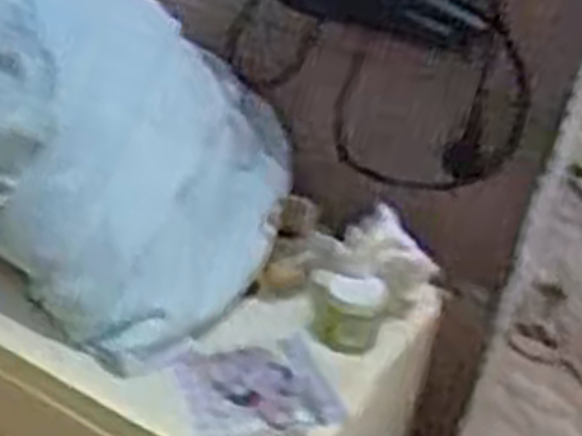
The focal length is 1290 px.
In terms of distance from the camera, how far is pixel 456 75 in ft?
3.946

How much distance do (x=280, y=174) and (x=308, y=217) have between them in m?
0.066

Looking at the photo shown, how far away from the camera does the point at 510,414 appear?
1.171 metres

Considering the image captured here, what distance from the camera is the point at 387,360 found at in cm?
118.1

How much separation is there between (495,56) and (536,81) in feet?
0.138

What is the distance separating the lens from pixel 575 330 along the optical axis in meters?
1.121

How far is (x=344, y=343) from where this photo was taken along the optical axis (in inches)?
46.61

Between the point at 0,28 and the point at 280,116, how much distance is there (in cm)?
30.0

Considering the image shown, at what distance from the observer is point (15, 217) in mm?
1135

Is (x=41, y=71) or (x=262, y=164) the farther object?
(x=262, y=164)

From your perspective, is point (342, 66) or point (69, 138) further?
point (342, 66)

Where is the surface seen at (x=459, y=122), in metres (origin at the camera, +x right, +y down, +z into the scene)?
(0.155, -0.089, 1.225)

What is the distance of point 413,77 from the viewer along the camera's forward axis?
1.219 m

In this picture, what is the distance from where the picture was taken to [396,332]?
1.192 m

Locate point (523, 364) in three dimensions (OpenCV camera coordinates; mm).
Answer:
(197, 125, 1145)

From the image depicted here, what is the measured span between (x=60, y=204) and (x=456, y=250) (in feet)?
1.361

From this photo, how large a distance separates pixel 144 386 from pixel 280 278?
18.2 centimetres

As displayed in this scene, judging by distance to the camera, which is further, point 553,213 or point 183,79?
point 183,79

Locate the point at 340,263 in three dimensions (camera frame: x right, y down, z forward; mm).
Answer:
(45, 42, 1215)

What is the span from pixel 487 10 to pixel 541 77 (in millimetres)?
81

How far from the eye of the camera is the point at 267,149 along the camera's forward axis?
4.180ft
